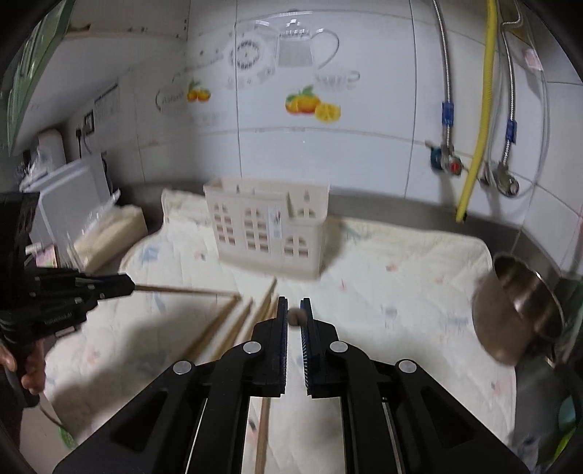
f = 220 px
### Please report the distance between the lens and the surface at (152, 299). Give it in centimeters. Tell me briefly.
31.7 cm or so.

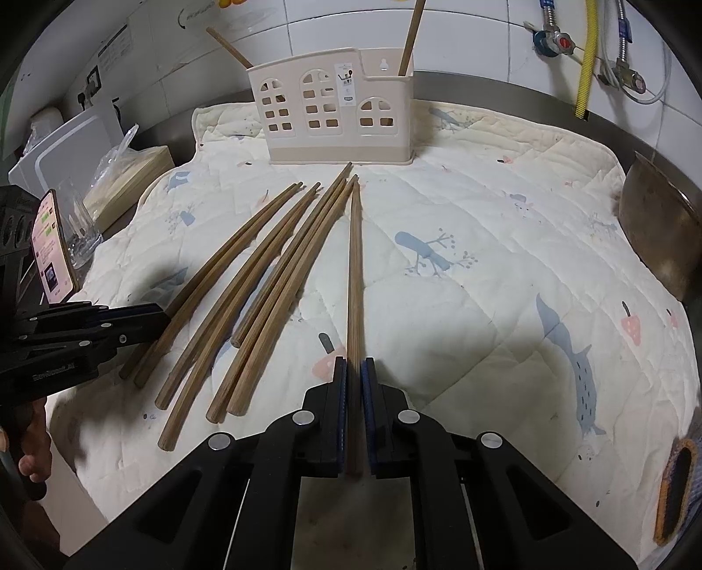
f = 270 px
### Please report the distance between the lens and the surface at (384, 233). Give it in centimeters. Tell me briefly.
19.5 cm or so.

